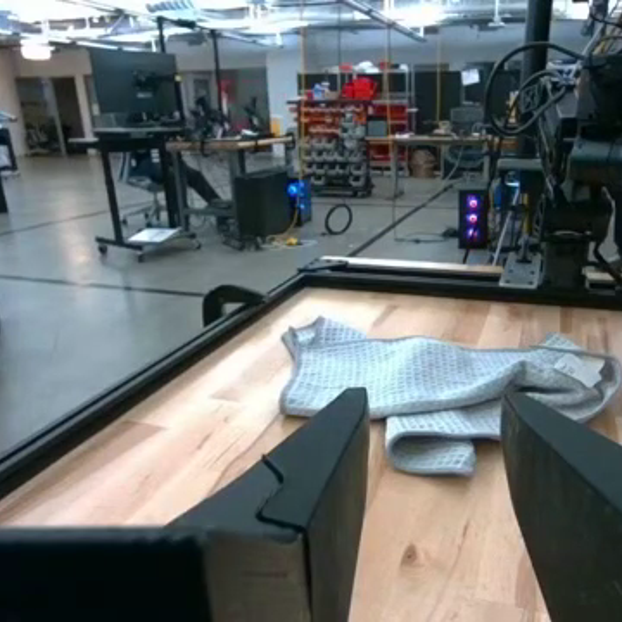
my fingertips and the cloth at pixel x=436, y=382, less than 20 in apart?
Yes
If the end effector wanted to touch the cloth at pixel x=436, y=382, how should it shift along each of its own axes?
Right 1.3 in, down 6.3 in and forward 13.1 in
